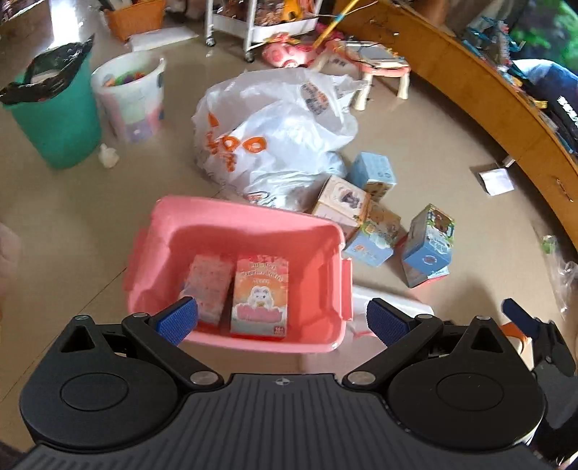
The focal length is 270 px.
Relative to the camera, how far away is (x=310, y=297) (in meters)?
0.418

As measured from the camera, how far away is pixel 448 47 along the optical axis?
0.697 meters

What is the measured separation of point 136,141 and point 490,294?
104.2 centimetres

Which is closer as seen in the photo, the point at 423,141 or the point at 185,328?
the point at 185,328

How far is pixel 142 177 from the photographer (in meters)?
0.539

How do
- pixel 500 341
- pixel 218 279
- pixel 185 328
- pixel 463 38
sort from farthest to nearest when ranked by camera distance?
pixel 463 38, pixel 218 279, pixel 185 328, pixel 500 341

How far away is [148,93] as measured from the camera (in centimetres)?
48.5

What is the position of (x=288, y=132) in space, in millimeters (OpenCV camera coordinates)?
(10, -171, 423)

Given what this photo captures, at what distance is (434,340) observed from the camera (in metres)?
0.079

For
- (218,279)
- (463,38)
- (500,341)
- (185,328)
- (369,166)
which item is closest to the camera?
(500,341)

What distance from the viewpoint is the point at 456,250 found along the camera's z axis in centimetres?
62.3

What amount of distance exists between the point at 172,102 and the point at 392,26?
902 millimetres

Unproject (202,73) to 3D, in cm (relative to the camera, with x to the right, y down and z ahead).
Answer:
(-26.7, -53.8, 75.1)

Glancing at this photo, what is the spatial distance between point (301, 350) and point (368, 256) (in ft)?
0.939

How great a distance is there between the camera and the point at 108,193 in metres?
0.505

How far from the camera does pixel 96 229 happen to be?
46.4 centimetres

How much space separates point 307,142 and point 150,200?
34.3 cm

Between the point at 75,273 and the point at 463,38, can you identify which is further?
the point at 463,38

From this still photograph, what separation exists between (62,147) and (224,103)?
1.359ft

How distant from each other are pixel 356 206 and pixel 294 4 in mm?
872

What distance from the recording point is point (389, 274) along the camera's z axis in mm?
546

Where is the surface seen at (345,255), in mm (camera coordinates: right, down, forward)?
(129, 42, 544)

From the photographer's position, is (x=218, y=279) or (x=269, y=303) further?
(x=218, y=279)
